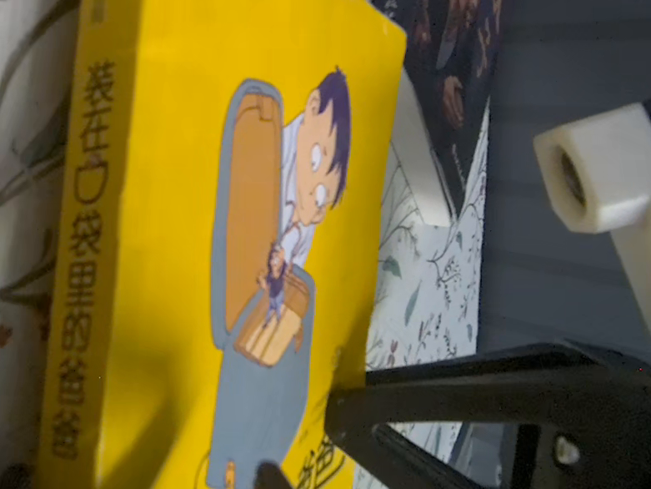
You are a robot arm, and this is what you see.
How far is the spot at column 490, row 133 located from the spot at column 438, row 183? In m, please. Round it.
approx. 0.23 meters
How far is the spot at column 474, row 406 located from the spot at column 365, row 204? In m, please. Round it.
approx. 0.06 meters
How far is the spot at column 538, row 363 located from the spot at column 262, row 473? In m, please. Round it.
approx. 0.14 meters
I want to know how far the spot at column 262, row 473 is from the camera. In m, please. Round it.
approx. 0.10 meters
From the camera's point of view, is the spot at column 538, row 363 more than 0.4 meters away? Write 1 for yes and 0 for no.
0
